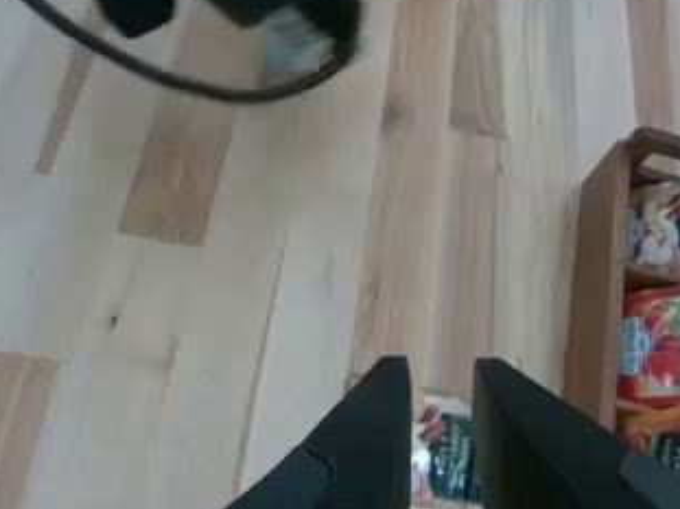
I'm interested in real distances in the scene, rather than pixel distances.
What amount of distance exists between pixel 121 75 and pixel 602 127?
0.310m

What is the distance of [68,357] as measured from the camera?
35.0cm

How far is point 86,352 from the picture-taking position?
353 mm

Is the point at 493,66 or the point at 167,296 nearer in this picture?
the point at 167,296

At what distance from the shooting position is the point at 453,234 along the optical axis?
16.36 inches

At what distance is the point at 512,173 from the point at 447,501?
0.206 metres

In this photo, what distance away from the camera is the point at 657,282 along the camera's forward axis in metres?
0.367

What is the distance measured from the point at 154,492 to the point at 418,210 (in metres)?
0.209

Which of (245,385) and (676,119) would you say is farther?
(676,119)

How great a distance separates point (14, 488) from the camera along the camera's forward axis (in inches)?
12.63

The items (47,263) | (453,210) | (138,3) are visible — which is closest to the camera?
(138,3)

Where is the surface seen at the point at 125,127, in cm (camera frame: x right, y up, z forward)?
(-12.2, 7.2, 41.4)

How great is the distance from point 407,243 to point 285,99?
119 millimetres

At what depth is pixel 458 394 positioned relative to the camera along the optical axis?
0.371 meters

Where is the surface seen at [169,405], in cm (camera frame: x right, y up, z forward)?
(-8.2, -7.3, 34.8)

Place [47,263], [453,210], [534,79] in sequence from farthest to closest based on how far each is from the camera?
[534,79] > [453,210] > [47,263]

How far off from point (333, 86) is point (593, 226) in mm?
182

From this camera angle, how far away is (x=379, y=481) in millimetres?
67

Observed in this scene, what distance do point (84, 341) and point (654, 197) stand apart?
12.17 inches

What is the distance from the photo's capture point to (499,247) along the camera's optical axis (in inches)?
16.39

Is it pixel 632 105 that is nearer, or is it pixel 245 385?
pixel 245 385

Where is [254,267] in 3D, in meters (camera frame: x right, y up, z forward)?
(-0.045, -0.007, 0.387)

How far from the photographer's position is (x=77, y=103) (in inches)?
16.37
